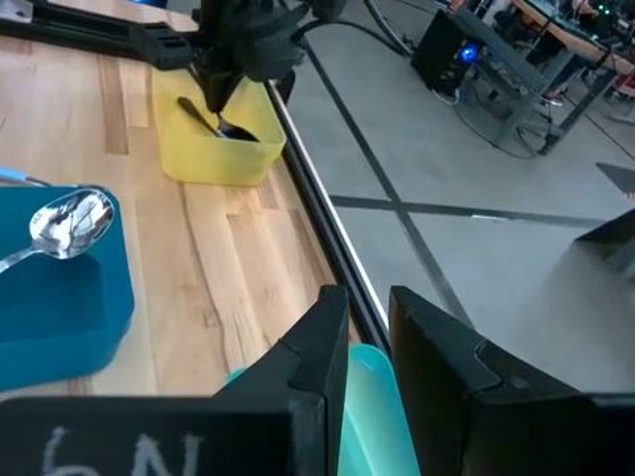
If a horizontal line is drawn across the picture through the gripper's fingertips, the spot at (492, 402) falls below it.
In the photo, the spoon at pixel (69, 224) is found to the left of the gripper.
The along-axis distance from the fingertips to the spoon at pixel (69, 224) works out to 0.19 m.
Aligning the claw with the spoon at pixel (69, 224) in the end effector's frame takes 0.20 m to the left and 0.04 m down.
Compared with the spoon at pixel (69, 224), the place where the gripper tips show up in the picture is lower.
